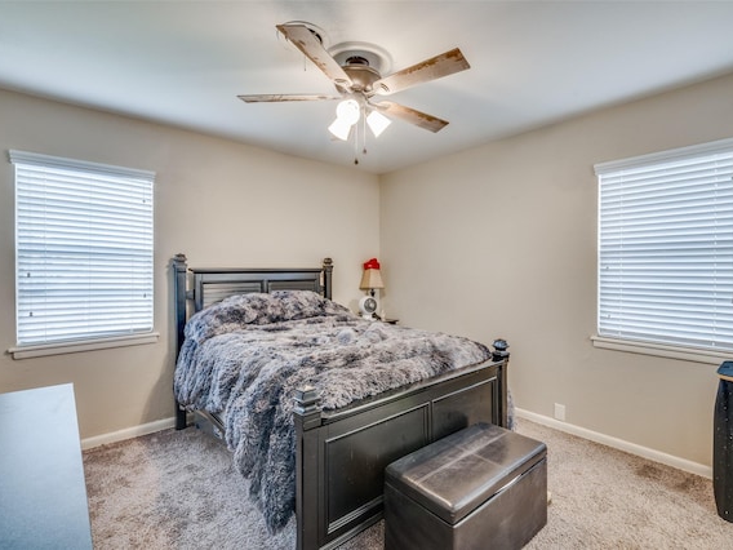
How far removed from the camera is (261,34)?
6.28ft

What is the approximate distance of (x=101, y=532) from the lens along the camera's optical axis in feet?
6.41

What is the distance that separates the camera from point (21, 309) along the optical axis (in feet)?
8.69

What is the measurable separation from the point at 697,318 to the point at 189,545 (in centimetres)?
334

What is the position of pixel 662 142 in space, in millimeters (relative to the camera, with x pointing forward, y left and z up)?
(2507, -2099, 938)

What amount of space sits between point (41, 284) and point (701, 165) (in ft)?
15.4

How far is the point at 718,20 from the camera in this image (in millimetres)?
1747

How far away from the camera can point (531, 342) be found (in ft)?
10.7

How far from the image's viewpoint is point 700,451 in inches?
92.7

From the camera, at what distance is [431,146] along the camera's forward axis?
12.0 ft

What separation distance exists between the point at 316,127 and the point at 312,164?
102cm

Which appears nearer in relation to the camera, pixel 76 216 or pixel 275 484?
pixel 275 484

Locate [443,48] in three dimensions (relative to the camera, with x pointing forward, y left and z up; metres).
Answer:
(2.01, -0.43, 1.27)

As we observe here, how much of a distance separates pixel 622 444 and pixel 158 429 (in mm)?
3775

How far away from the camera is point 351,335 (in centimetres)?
270

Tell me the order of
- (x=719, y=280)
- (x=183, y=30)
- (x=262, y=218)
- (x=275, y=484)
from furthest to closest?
1. (x=262, y=218)
2. (x=719, y=280)
3. (x=183, y=30)
4. (x=275, y=484)

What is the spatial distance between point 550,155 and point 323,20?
2.25 meters

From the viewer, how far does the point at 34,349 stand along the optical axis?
267 centimetres

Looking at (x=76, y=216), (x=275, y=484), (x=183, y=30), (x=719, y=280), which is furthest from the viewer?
(x=76, y=216)

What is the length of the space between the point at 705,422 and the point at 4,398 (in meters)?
3.86

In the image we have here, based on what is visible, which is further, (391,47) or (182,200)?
(182,200)

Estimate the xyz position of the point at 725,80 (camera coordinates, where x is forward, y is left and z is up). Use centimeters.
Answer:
(226, -230, 125)

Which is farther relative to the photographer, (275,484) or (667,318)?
(667,318)
